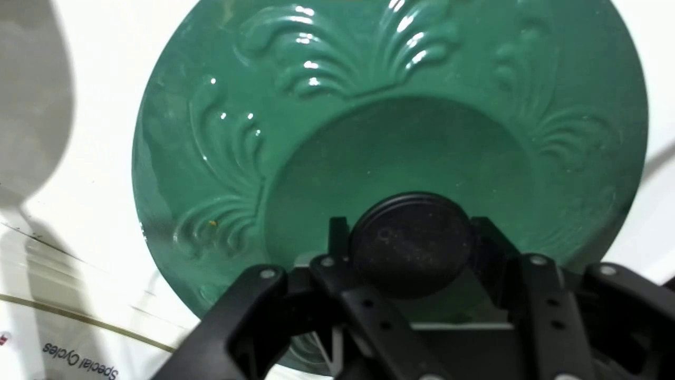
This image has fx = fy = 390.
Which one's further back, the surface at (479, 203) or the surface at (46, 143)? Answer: the surface at (46, 143)
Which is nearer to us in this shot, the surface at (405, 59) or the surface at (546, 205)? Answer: the surface at (405, 59)
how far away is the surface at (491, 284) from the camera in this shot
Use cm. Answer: roughly 14.2 cm
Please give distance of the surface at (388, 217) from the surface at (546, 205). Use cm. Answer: roughly 7.2 cm
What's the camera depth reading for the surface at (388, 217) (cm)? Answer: roughly 14.5 cm
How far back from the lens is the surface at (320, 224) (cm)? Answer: roughly 16.2 cm
